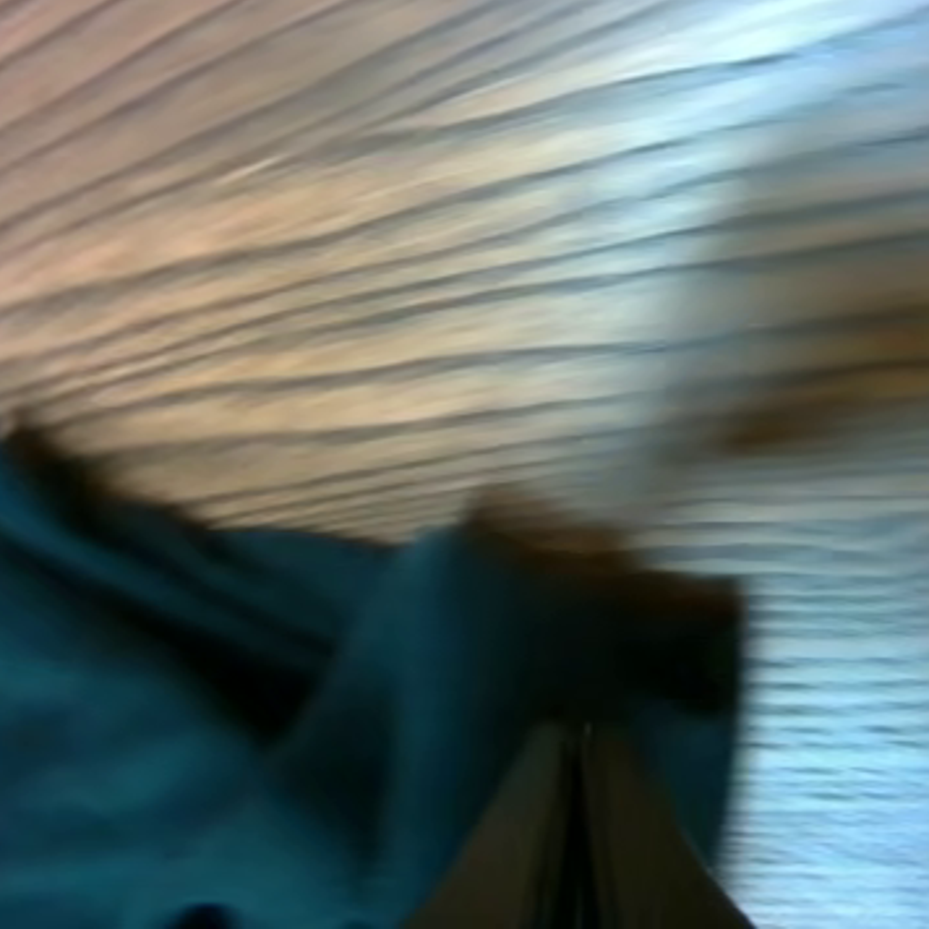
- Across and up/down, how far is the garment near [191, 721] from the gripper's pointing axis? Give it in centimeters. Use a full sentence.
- To center the garment near [191, 721] on the tool axis, the gripper moves 6.5 cm to the left and 2.9 cm down.
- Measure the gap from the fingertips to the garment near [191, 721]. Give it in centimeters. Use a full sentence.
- From the end effector fingertips to the garment near [191, 721] it is 8.1 cm.
